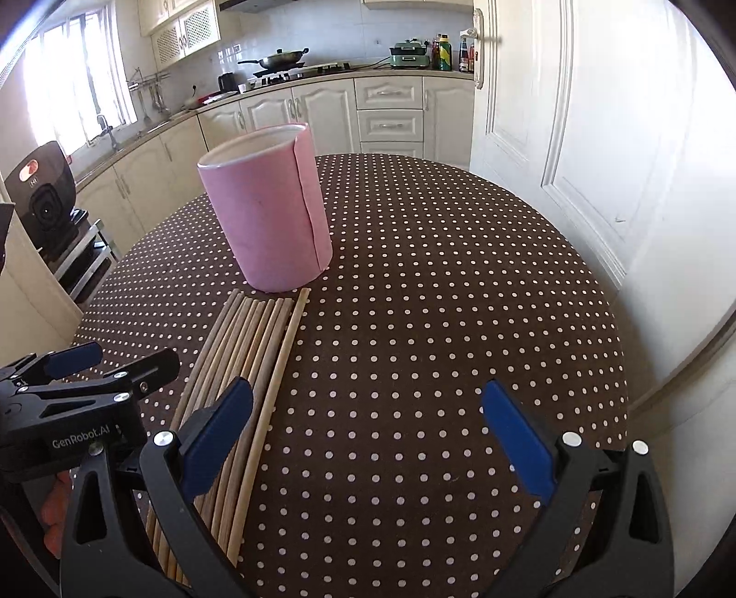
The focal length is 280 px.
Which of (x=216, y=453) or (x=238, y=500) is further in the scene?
(x=238, y=500)

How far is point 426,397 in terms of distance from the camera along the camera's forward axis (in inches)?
6.09

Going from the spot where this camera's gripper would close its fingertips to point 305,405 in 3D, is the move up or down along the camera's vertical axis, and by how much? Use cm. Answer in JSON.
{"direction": "down", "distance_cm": 2.4}

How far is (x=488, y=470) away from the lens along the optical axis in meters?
0.122

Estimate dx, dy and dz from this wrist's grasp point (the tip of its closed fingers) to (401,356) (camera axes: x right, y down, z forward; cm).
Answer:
(2.0, -0.3, 4.4)

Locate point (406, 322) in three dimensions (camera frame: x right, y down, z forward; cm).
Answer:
(2.6, 1.4, 18.9)

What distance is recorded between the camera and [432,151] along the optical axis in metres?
1.565

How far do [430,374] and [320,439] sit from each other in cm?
7.4

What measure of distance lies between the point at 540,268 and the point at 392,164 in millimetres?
249

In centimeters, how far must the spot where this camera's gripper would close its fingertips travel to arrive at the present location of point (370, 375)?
3.9

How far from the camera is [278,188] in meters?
0.158

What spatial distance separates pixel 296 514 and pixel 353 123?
1.824 m

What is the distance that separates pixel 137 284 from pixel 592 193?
593 mm

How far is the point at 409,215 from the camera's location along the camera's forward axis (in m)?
0.273

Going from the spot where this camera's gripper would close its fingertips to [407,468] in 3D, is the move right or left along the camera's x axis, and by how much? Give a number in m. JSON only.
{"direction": "right", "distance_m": 0.019}

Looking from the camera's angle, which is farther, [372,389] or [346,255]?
[346,255]

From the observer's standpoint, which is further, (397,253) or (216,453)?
(397,253)

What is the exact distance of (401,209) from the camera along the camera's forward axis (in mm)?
282

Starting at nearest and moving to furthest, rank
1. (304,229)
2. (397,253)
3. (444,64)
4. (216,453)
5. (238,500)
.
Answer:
1. (216,453)
2. (238,500)
3. (304,229)
4. (397,253)
5. (444,64)

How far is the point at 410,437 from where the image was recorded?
0.459 feet

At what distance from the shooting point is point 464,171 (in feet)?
1.111

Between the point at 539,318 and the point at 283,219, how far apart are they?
0.191 metres

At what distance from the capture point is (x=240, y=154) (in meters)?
0.185

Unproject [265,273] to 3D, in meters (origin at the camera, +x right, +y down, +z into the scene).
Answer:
(-0.077, -0.021, 0.204)

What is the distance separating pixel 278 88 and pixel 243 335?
5.979ft

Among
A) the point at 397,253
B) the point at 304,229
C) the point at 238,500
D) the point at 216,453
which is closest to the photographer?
the point at 216,453

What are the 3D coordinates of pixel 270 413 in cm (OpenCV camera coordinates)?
(-5.8, 6.6, 15.4)
